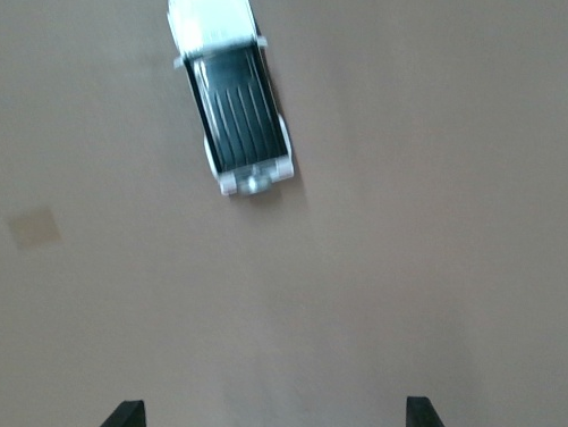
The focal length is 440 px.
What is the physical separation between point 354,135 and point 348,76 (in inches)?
1.60

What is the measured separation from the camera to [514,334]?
0.308 m

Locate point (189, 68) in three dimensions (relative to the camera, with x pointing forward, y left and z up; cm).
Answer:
(26.8, 5.5, 8.5)

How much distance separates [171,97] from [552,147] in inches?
10.69

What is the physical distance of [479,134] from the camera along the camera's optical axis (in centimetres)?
30.9

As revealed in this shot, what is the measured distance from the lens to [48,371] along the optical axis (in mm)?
296

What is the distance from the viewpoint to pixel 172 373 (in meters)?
0.299

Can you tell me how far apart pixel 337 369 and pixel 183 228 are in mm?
145

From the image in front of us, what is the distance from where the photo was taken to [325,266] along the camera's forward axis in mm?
304

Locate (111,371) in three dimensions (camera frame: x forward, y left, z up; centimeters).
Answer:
(29.8, 11.7, -10.8)

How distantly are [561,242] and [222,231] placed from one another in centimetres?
24.6

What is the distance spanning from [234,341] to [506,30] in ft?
0.956

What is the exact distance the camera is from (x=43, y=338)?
0.296m

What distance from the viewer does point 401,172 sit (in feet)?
1.008

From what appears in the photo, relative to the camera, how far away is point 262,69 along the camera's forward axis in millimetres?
272

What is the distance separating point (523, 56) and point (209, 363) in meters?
0.311

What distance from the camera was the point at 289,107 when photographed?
1.001 feet

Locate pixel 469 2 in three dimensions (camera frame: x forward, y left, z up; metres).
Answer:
(0.310, -0.131, 0.148)
